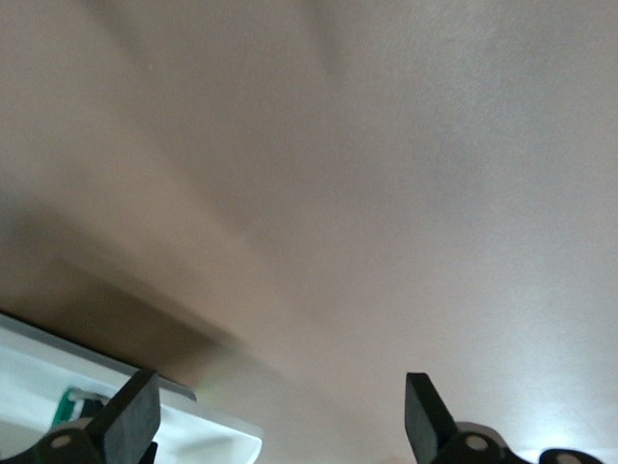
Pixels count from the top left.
Q1. i need the depth for point 472,71
Roughly is fine. Tell me briefly.
A1. Depth: 202 millimetres.

Q2. Depth check: is point 115,435 in front of point 67,396 from the camera's point of view? Reply YES or NO.
A2. YES

Q3. Estimate the distance from the camera to point 305,349. Roughly is fine. Answer in a sentence.
A3. That's 417 millimetres.

